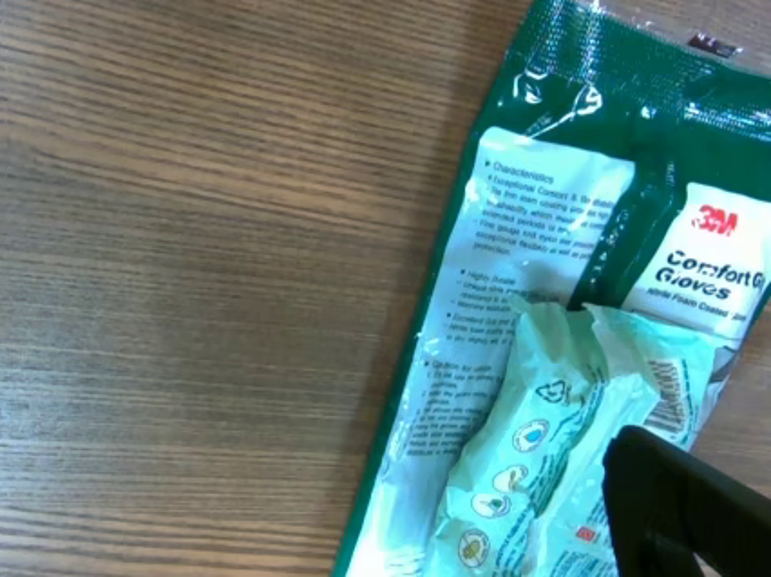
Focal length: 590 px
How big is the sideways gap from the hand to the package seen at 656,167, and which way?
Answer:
Just about 4.5 inches right.
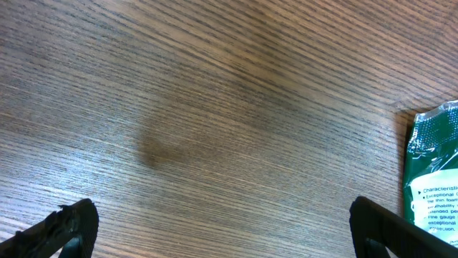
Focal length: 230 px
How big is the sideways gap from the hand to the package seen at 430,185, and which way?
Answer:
Just about 4.9 inches right.
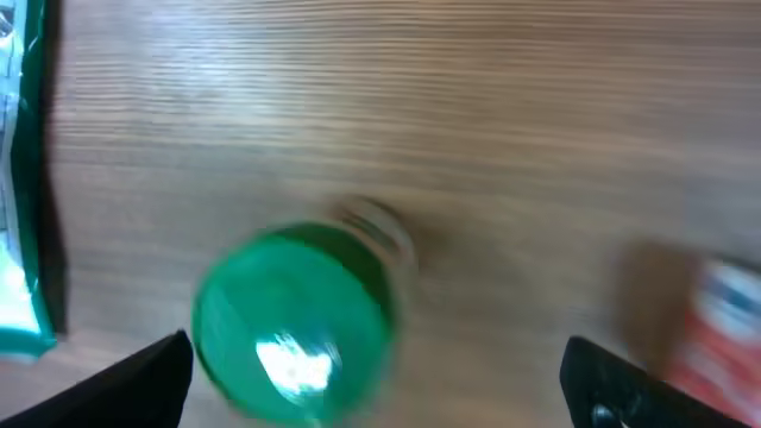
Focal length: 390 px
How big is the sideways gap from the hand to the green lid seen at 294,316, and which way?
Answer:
Just about 1.0 inches left.
